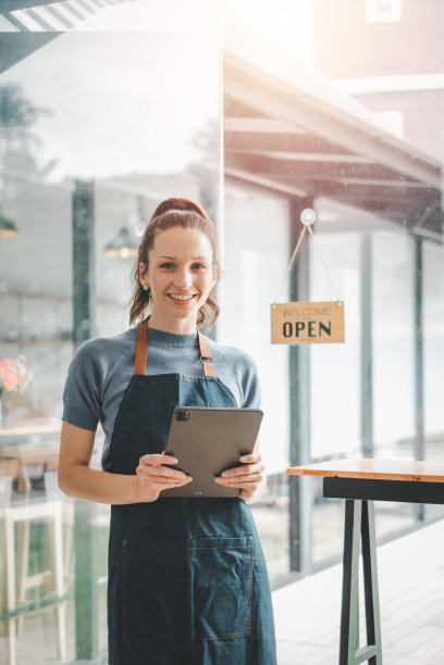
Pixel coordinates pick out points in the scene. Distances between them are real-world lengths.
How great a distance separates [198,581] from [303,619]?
2.30m

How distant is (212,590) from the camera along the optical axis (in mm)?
1648

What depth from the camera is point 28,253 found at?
2.98 m

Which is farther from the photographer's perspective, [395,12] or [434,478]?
[395,12]

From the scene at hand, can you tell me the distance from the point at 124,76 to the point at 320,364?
146 centimetres

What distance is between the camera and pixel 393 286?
11.6 ft

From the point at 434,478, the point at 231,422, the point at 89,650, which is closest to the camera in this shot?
the point at 231,422

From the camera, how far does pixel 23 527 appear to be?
2939 millimetres

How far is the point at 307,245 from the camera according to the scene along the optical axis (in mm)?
3764

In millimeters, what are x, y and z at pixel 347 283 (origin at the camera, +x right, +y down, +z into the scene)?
(537, -212, 3625)

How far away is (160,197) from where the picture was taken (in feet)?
11.7

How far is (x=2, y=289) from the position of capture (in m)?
2.88

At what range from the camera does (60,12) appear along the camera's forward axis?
317 cm

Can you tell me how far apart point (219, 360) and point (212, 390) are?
9cm

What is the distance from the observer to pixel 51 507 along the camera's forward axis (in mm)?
3039

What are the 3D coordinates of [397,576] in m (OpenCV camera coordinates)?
(0.72, 1.00, 3.49)

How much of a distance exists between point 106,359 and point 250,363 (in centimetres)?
35

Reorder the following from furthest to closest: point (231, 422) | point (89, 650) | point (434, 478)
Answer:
point (89, 650) > point (434, 478) > point (231, 422)

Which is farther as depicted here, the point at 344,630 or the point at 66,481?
the point at 344,630

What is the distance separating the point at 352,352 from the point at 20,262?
4.74 ft

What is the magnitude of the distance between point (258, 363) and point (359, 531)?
1206 mm

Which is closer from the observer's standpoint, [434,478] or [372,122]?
[434,478]

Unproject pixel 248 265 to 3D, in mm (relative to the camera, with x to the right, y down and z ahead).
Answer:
(134, -337, 4277)
